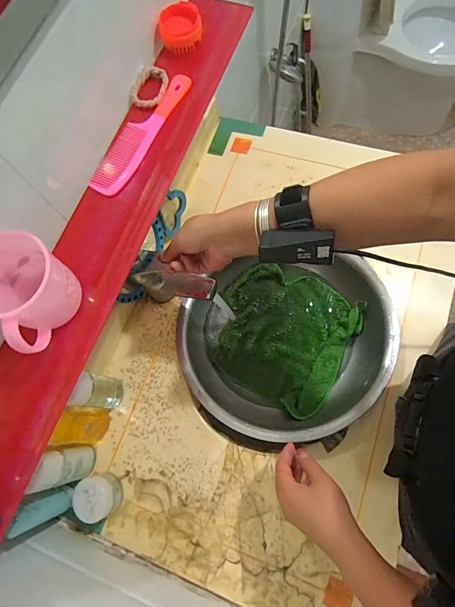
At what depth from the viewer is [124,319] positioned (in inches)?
25.25

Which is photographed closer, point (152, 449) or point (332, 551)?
point (332, 551)

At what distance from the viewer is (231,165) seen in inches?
28.43

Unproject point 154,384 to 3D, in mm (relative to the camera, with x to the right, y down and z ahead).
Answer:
(-124, 136, 604)

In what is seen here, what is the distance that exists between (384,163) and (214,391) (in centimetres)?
41.7

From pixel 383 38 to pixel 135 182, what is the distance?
50.47 inches

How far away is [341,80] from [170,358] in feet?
4.39

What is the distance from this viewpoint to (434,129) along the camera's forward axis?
150.9 cm

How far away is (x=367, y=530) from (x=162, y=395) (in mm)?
360

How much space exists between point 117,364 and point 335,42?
1.35 meters

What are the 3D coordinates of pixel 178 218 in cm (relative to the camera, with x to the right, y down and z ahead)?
(-9.3, -15.9, 67.4)

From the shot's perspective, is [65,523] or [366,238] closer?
[366,238]

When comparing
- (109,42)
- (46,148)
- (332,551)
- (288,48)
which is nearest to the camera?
(332,551)

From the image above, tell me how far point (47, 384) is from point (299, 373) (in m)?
0.41

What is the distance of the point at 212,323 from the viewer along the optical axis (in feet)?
2.25

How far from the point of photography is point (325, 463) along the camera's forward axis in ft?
1.77

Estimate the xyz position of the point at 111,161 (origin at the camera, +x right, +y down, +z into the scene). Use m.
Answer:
(-0.148, -0.182, 0.457)

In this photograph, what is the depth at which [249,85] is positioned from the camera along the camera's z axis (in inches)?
41.52

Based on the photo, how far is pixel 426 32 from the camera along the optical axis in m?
1.36

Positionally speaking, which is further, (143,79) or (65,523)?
(65,523)

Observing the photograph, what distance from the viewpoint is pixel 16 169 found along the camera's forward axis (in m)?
0.36

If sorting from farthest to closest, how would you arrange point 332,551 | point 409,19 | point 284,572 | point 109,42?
point 409,19 > point 284,572 > point 109,42 > point 332,551

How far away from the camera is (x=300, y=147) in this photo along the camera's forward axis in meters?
0.71
